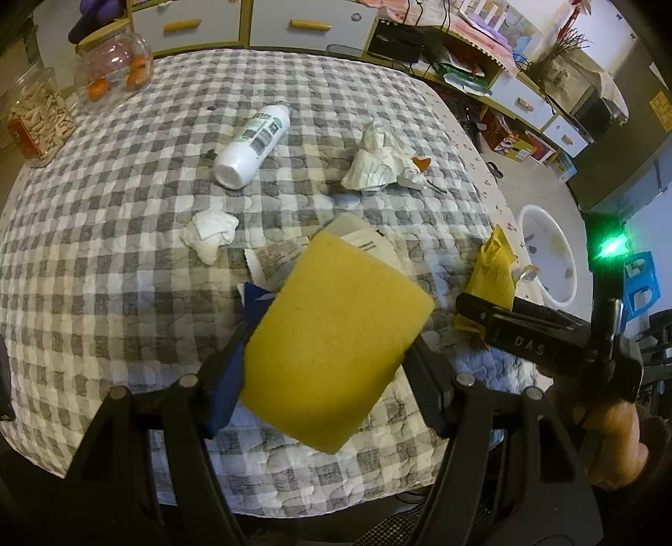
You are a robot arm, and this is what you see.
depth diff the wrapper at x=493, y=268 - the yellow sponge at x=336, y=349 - 11.9 cm.
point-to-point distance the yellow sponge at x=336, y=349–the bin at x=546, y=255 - 52.0 cm.
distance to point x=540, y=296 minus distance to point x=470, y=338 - 4.9 cm.
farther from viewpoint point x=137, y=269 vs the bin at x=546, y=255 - The bin at x=546, y=255.
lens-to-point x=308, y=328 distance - 9.4 cm.
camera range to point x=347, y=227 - 20.2 cm.
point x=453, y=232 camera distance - 24.5 cm.
